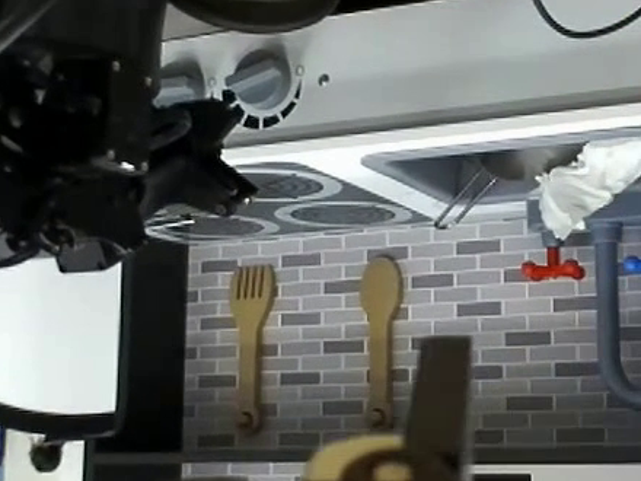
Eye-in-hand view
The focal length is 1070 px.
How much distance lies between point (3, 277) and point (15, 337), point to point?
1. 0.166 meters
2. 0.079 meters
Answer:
2
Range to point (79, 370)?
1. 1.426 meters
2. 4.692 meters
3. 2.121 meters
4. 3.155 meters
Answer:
1
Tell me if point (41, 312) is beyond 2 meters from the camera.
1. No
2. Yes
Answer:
1
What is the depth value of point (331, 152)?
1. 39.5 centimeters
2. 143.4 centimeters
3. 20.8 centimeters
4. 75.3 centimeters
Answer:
4
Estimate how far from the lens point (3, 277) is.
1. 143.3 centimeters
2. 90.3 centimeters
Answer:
1
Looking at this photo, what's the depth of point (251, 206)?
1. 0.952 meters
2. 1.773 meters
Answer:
1
